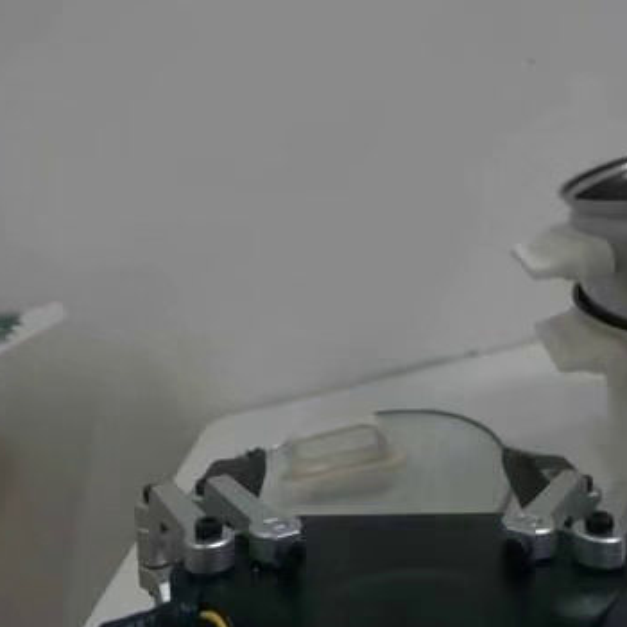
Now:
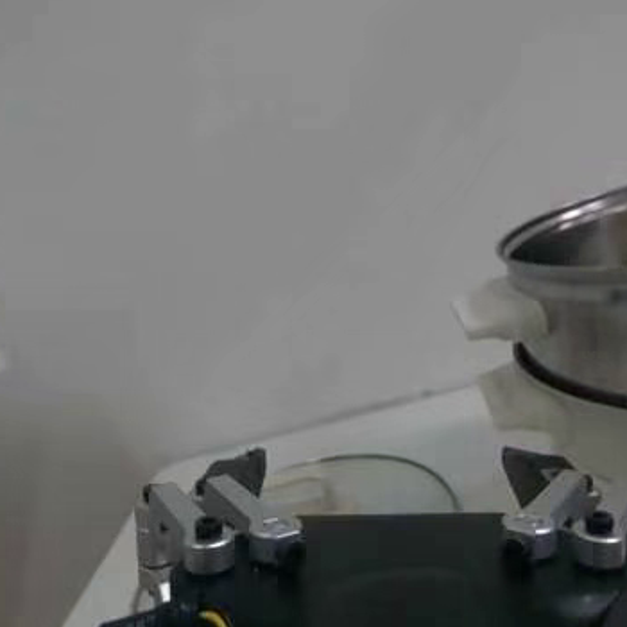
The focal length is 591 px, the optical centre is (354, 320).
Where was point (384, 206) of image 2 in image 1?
[435, 163]
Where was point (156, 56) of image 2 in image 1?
[211, 11]
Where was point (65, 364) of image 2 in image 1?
[122, 318]
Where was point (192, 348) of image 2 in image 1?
[243, 304]
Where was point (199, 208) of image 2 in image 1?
[252, 165]
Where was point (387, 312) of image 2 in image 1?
[437, 270]
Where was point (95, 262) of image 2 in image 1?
[151, 218]
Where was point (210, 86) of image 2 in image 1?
[264, 41]
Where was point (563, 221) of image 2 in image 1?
out of view
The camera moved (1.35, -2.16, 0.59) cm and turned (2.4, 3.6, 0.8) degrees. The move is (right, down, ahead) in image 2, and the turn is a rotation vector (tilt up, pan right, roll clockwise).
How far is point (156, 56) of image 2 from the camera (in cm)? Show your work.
Same point in image 1: (211, 11)
Lens distortion: small
Without the rotation = (211, 11) rotated by (-2.4, -3.6, -0.8) degrees = (170, 39)
Parallax in y = 39 - 56 = -17 px
Pixels from centre = 39 - 320 = -281 px
Depth = (focal length * move down - pixels from centre * move ahead) / parallax = (591 * (-2.16) - (-281) * 0.59) / (-17) = (-1276.56 - (-165.79)) / (-17) = -1110.77 / (-17) = 65.3 cm
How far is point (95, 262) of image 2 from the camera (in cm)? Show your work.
Same point in image 1: (151, 218)
Lens distortion: small
Without the rotation = (151, 218) rotated by (-2.4, -3.6, -0.8) degrees = (109, 244)
Parallax in y = 244 - 262 = -18 px
Pixels from centre = 244 - 320 = -76 px
Depth = (focal length * move down - pixels from centre * move ahead) / parallax = (591 * (-2.16) - (-76) * 0.59) / (-18) = (-1276.56 - (-44.84)) / (-18) = -1231.72 / (-18) = 68.4 cm
